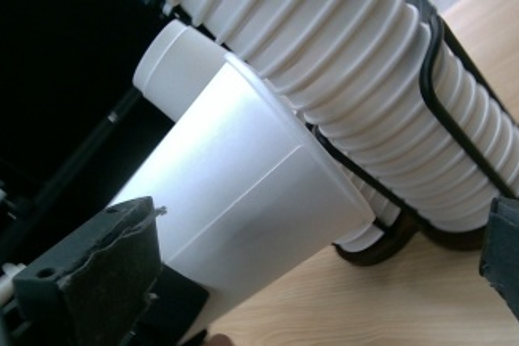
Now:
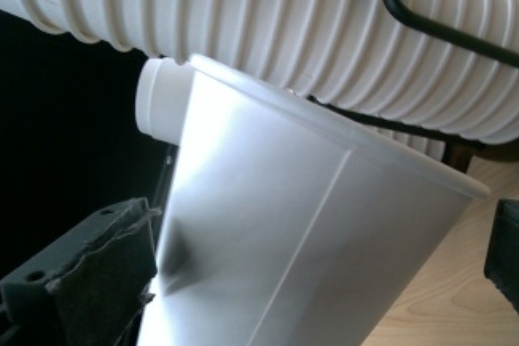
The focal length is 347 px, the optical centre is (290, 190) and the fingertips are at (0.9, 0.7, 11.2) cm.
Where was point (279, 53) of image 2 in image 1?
[316, 79]
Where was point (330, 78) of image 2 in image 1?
[347, 119]
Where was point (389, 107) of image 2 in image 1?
[378, 165]
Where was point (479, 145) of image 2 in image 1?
[428, 226]
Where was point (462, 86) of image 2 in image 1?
[443, 174]
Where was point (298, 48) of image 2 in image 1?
[337, 82]
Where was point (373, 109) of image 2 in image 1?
[363, 160]
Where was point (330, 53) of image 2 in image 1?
[361, 99]
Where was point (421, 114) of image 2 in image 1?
[399, 181]
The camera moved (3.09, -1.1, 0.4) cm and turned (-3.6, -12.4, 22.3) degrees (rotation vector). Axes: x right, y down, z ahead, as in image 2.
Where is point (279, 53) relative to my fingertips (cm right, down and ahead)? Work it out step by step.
Same point in image 1: (316, 79)
Lens distortion: small
Corrected for the turn = (316, 79) rotated by (3.6, 12.4, -22.3) degrees = (342, 35)
Disparity in x = 342 - 279 = 63 px
Pixels from centre = 342 - 290 = 52 px
Depth = (focal length * move right - pixels from centre * move ahead) / disparity = (347 * 3.09 - 52 * 0.4) / 63 = (1072.23 - 20.8) / 63 = 1051.43 / 63 = 16.7 cm
Right of the camera = (x - centre x) * depth / focal length = (279 - 290) * 16.7 / 347 = -0.5 cm
Down from the camera = (y - centre y) * depth / focal length = (53 - 190) * 16.7 / 347 = -6.6 cm
Offset = (right, down, depth) - fingertips = (-0.5, -6.6, 16.7) - (0.9, 0.7, 11.2) = (-1.4, -7.3, 5.5) cm
Would the fingertips close on that exact spot? no
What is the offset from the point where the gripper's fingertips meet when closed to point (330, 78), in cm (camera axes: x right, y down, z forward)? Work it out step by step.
Same point in image 1: (347, 119)
Lens distortion: small
Corrected for the turn = (347, 119) rotated by (3.6, 12.4, -22.3) degrees = (389, 59)
Disparity in x = 389 - 330 = 59 px
Pixels from centre = 389 - 290 = 99 px
Depth = (focal length * move right - pixels from centre * move ahead) / disparity = (347 * 3.09 - 99 * 0.4) / 59 = (1072.23 - 39.6) / 59 = 1032.63 / 59 = 17.5 cm
Right of the camera = (x - centre x) * depth / focal length = (330 - 290) * 17.5 / 347 = 2.0 cm
Down from the camera = (y - centre y) * depth / focal length = (78 - 190) * 17.5 / 347 = -5.6 cm
Offset = (right, down, depth) - fingertips = (2.0, -5.6, 17.5) - (0.9, 0.7, 11.2) = (1.1, -6.3, 6.3) cm
Would the fingertips close on that exact spot? no
